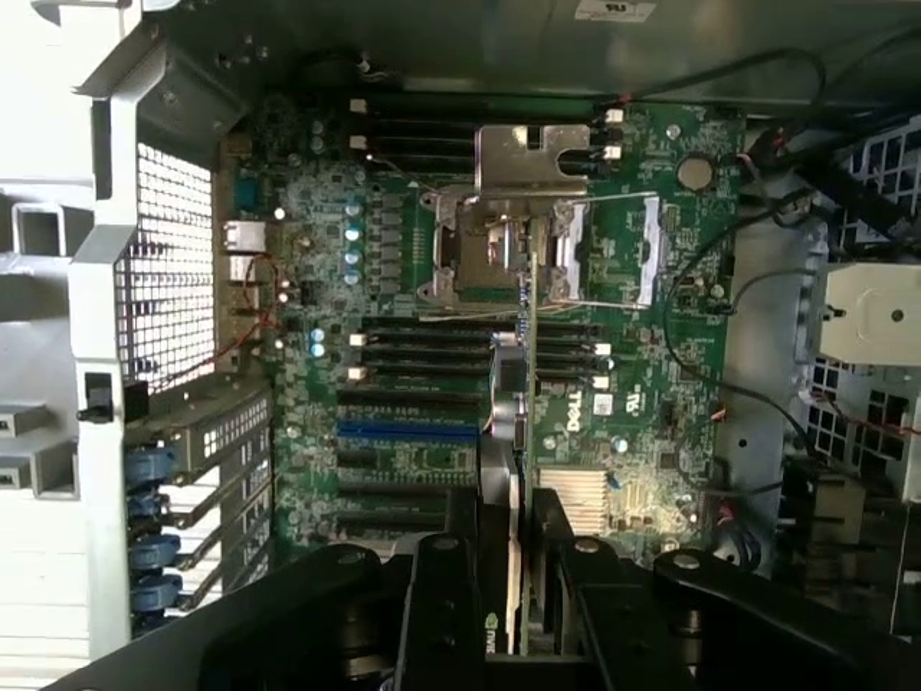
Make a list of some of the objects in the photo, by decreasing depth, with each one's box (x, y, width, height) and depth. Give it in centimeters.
1. green motherboard: [229, 95, 515, 466]; 35.8 cm
2. black cable: [286, 48, 85, 41]; 29.4 cm
3. black cable: [600, 48, 227, 60]; 26.3 cm

